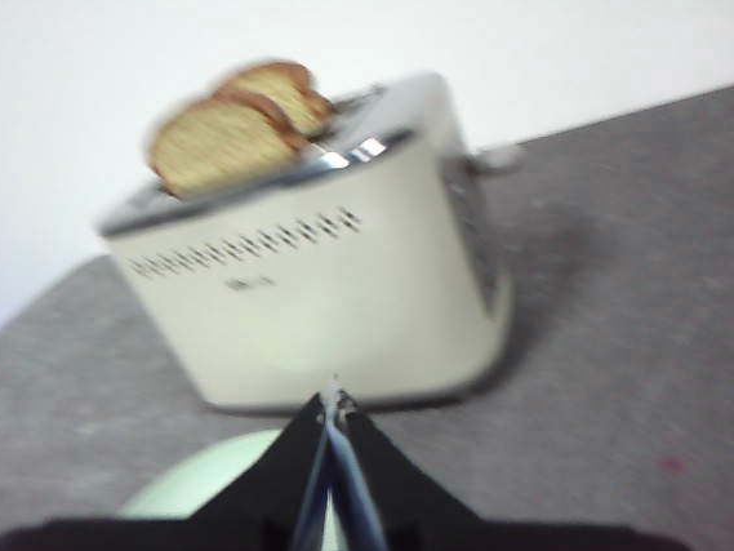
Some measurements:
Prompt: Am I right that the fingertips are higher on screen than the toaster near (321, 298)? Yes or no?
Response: No.

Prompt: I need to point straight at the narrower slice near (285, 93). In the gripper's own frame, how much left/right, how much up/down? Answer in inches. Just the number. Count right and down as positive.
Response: [-1.2, -2.3]

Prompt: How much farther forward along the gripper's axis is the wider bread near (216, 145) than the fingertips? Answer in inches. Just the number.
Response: 9.4

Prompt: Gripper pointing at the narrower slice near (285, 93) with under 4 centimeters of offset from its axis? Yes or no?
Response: No.

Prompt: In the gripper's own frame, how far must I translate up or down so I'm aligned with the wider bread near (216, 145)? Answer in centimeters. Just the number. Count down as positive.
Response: -3.0

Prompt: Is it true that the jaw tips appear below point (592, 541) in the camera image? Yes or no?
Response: No.

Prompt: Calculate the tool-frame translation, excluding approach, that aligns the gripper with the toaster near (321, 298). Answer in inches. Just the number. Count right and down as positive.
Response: [-0.2, 2.2]

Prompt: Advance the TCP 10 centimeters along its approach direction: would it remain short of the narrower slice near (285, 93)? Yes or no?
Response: Yes.

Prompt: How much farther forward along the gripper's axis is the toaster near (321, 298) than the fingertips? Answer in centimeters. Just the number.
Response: 21.1

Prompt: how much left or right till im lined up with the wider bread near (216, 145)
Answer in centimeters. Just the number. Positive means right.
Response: -6.8

